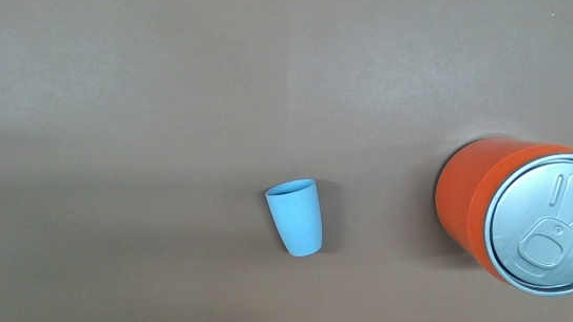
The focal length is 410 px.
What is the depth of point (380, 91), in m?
0.626
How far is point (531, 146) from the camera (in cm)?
48.2
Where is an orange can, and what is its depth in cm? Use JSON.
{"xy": [541, 212], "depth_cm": 44.9}
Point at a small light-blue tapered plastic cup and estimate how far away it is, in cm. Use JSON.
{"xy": [292, 200], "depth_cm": 59.8}
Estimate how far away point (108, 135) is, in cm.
65.9
